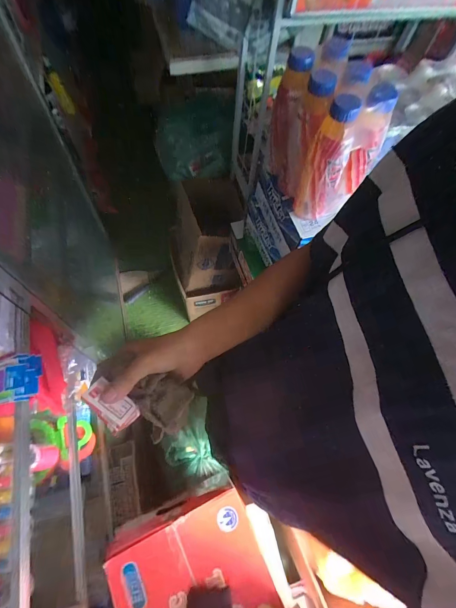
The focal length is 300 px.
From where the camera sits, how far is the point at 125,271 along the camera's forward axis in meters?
1.566

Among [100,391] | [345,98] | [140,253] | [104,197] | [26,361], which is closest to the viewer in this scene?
[100,391]

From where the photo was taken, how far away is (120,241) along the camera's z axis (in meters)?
1.422

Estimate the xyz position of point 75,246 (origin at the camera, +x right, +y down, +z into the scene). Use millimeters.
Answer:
(-677, -256, 1306)

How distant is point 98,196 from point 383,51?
1.084 meters

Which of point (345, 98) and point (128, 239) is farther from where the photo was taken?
point (128, 239)

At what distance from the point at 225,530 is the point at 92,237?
119.6 cm

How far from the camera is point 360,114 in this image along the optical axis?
16.38 inches

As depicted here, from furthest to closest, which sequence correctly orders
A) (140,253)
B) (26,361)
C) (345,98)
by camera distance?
(140,253), (26,361), (345,98)

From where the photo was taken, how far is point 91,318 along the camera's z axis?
137.0 cm

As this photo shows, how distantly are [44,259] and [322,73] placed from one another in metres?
1.256

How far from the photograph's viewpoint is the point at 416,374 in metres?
0.205

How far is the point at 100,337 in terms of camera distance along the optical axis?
54.01 inches

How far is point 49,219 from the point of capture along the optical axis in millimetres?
1129

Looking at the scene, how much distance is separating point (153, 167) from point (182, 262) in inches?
14.81

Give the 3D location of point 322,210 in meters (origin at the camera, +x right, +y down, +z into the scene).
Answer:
(0.180, -0.179, 0.565)

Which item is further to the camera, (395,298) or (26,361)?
(26,361)

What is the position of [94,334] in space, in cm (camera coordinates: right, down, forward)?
(-61.2, 14.0, 135.6)

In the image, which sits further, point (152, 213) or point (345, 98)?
point (152, 213)

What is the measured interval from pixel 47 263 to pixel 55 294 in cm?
18.8

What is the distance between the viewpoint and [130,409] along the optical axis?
12.31 inches

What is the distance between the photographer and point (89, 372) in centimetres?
85.9

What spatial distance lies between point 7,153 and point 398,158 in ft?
3.365
